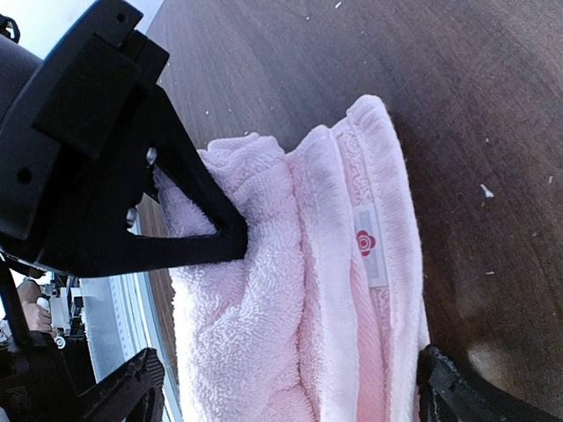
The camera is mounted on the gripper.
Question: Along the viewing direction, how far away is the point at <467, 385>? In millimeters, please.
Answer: 60 millimeters.

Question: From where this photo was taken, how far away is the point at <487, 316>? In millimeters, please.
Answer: 81 millimeters.

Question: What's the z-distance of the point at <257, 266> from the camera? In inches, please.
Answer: 4.5 inches.

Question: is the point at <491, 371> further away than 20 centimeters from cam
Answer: No.

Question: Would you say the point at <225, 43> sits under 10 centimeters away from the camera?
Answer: No.

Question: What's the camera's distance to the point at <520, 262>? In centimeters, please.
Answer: 7.5 centimeters.

